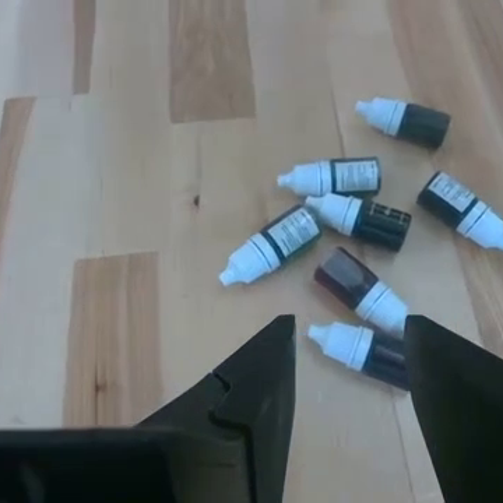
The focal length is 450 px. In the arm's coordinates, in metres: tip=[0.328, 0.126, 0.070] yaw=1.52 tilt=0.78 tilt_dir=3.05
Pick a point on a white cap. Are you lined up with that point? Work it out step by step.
White cap: at (344, 340)
Spot straight below the gripper: (323, 383)
Offset right in the image ≈ 0.007 m
Offset up in the image ≈ 0.014 m
Image right, in the arm's axes = (cos(yaw), sin(yaw)) = (cos(1.52), sin(1.52)) = (0.051, 0.999)
Image up, in the arm's axes = (-sin(yaw), cos(yaw)) = (-0.999, 0.051)
Move = offset right × image right + offset up × image up = 0.007 × (0.051, 0.999) + 0.014 × (-0.999, 0.051) = (-0.014, 0.008) m
Target = tip + move = (0.328, 0.126) + (-0.014, 0.008) = (0.314, 0.134) m
Length of the move = √((-0.014)² + 0.008²) = 0.016 m
Lined up (within 0.02 m)? 0.016 < 0.02, so yes
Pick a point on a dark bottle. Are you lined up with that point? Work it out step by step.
Dark bottle: at (366, 221)
Spot straight below the gripper: (323, 383)
Offset right in the image ≈ 0.020 m
Offset up in the image ≈ 0.068 m
Image right, in the arm's axes = (cos(yaw), sin(yaw)) = (cos(1.52), sin(1.52)) = (0.051, 0.999)
Image up, in the arm's axes = (-sin(yaw), cos(yaw)) = (-0.999, 0.051)
Move = offset right × image right + offset up × image up = 0.020 × (0.051, 0.999) + 0.068 × (-0.999, 0.051) = (-0.067, 0.023) m
Target = tip + move = (0.328, 0.126) + (-0.067, 0.023) = (0.261, 0.149) m
Length of the move = √((-0.067)² + 0.023²) = 0.071 m
Lined up (within 0.02 m)? 0.071 ≥ 0.02, so no
